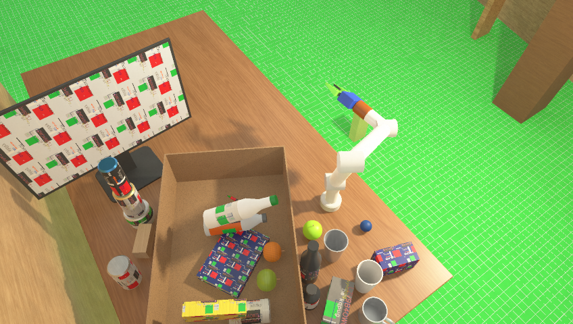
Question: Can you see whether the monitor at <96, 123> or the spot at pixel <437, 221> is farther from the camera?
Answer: the spot at pixel <437, 221>

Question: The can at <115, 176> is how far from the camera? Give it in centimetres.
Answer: approx. 106.0 cm

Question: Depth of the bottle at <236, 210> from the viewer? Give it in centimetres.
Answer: approx. 113.8 cm

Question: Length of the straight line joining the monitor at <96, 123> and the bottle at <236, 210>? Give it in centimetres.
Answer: approx. 50.9 cm

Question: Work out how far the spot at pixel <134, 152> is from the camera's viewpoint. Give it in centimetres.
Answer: approx. 146.5 cm

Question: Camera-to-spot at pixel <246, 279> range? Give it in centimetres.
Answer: approx. 116.2 cm

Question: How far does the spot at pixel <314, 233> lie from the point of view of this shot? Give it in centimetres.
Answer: approx. 123.1 cm

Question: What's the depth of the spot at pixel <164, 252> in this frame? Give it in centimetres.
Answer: approx. 115.9 cm

